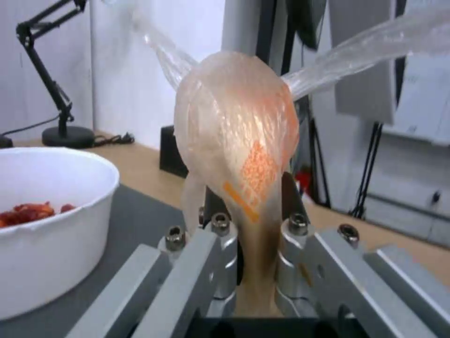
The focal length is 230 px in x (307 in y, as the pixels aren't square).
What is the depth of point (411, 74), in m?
2.03
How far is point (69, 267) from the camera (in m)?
0.27
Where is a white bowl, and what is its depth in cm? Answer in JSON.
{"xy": [49, 254], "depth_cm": 24.5}
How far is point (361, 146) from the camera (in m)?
2.44
